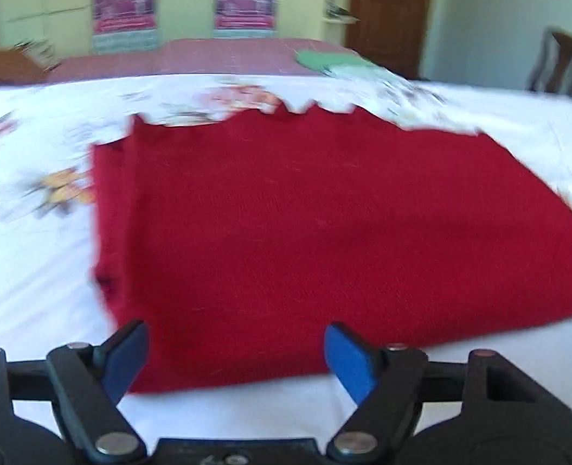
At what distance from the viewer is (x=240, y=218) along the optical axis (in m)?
0.266

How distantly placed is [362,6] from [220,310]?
3.300 m

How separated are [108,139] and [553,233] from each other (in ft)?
1.353

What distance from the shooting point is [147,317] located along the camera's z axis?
19.0 centimetres

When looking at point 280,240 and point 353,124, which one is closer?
point 280,240

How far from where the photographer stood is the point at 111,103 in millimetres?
417

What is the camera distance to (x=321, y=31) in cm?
250.1

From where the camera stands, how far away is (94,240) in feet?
0.806

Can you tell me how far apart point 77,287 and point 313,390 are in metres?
0.144

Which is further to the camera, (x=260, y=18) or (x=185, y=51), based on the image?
(x=260, y=18)

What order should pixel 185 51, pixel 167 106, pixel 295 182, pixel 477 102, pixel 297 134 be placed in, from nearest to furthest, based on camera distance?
pixel 295 182, pixel 297 134, pixel 167 106, pixel 477 102, pixel 185 51

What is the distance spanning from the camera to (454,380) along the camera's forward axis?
92 millimetres

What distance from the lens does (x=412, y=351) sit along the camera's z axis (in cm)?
10.3

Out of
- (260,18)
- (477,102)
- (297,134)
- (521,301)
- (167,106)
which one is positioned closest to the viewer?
(521,301)

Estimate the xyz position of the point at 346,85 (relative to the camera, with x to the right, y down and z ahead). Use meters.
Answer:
(0.086, -0.202, 0.530)

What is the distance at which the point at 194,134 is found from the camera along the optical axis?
0.356 metres

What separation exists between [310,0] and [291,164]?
2.496 metres

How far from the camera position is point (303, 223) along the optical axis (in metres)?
0.268

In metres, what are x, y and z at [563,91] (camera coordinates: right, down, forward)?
(1.799, -0.878, 2.014)

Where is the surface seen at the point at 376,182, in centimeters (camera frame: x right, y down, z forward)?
(7.4, -4.0, 32.2)

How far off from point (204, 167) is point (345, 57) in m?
1.597

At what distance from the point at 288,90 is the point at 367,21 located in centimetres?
298.3

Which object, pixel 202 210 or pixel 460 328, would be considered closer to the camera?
pixel 460 328
